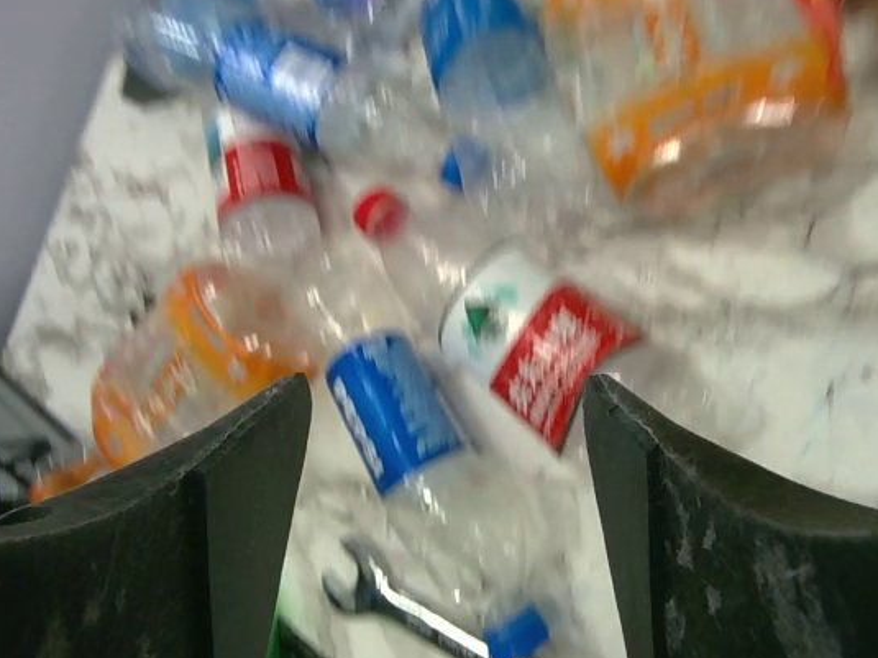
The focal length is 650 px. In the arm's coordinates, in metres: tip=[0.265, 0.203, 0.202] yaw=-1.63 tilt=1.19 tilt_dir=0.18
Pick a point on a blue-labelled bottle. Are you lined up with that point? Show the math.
Blue-labelled bottle: pixel (461, 512)
Spot straight below the gripper: (663, 430)
Error right in the image ≈ -0.115 m
Error up in the image ≈ -0.040 m
Image right, in the arm's axes = (cos(yaw), sin(yaw)) = (cos(-1.63), sin(-1.63)) = (-0.059, -0.998)
Image up, in the arm's axes = (-sin(yaw), cos(yaw)) = (0.998, -0.059)
Move = error right × image right + error up × image up = -0.115 × (-0.059, -0.998) + (-0.040) × (0.998, -0.059) = (-0.033, 0.117) m
Goal = tip + move = (0.265, 0.203) + (-0.033, 0.117) = (0.232, 0.320) m
Distance to move = √((-0.033)² + 0.117²) = 0.122 m
Lined up (within 0.02 m)? 0.122 ≥ 0.02, so no
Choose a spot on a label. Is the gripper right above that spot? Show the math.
Label: pixel (401, 424)
Spot straight below the gripper: (663, 430)
Error right in the image ≈ -0.116 m
Error up in the image ≈ 0.006 m
Image right, in the arm's axes = (cos(yaw), sin(yaw)) = (cos(-1.63), sin(-1.63)) = (-0.059, -0.998)
Image up, in the arm's axes = (-sin(yaw), cos(yaw)) = (0.998, -0.059)
Move = error right × image right + error up × image up = -0.116 × (-0.059, -0.998) + 0.006 × (0.998, -0.059) = (0.013, 0.115) m
Goal = tip + move = (0.265, 0.203) + (0.013, 0.115) = (0.278, 0.318) m
Distance to move = √(0.013² + 0.115²) = 0.116 m
Lined up (within 0.02 m)? 0.116 ≥ 0.02, so no
